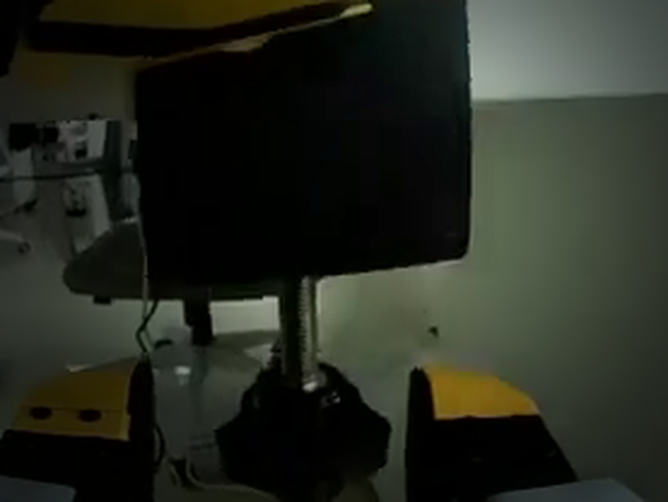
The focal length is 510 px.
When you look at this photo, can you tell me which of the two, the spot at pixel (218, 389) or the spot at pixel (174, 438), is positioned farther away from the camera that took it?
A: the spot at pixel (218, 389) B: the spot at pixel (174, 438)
A: the spot at pixel (218, 389)

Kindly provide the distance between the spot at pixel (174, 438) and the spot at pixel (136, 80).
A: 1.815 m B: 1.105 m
B: 1.105 m

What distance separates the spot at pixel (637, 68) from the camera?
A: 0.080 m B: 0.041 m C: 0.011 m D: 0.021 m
A: 0.080 m

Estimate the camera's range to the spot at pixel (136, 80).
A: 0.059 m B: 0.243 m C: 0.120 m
A: 0.059 m

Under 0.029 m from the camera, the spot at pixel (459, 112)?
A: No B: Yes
A: No

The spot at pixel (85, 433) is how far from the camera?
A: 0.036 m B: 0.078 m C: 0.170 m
B: 0.078 m

